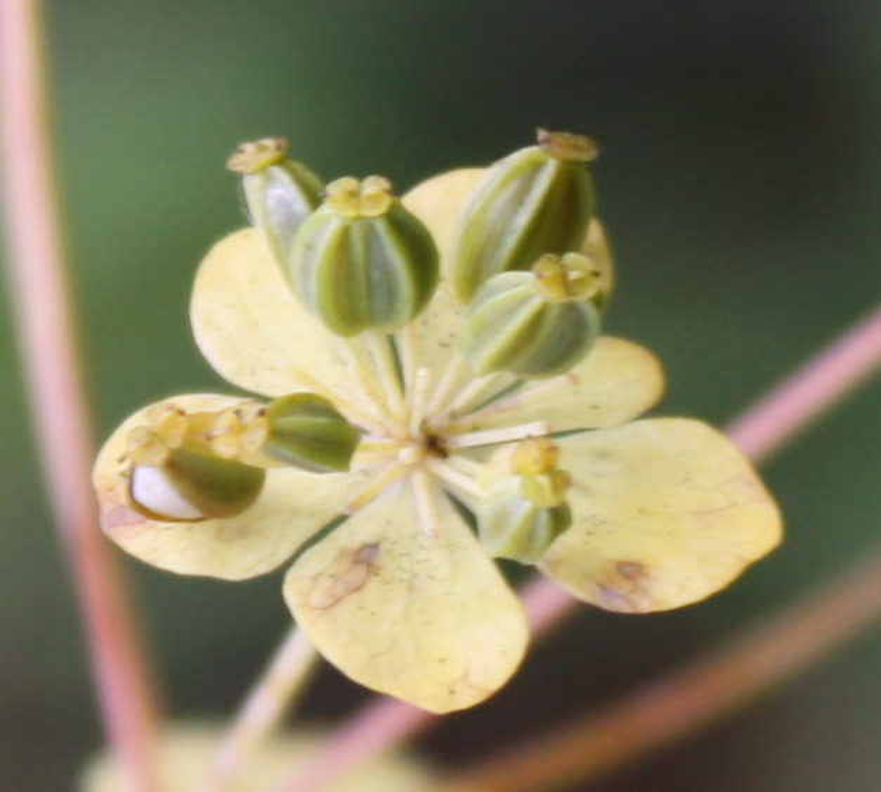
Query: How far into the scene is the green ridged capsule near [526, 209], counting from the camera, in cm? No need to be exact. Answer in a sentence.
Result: The distance between the lens and the green ridged capsule near [526, 209] is 4 centimeters.
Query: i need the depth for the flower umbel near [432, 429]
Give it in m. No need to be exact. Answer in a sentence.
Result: The distance between the lens and the flower umbel near [432, 429] is 0.04 meters.
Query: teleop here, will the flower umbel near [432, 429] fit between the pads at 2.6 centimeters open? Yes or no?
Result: Yes
